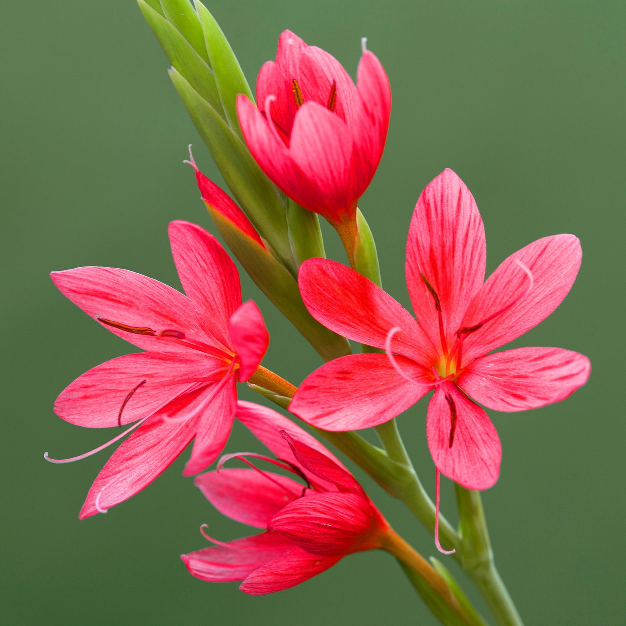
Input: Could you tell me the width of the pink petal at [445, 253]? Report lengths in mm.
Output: 13
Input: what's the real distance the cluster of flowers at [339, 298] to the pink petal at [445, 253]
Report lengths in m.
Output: 0.020
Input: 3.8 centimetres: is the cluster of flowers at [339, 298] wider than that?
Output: yes
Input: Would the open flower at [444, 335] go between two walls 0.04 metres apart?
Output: no
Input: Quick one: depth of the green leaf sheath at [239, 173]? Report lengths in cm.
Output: 16.1
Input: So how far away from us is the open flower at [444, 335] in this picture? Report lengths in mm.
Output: 153
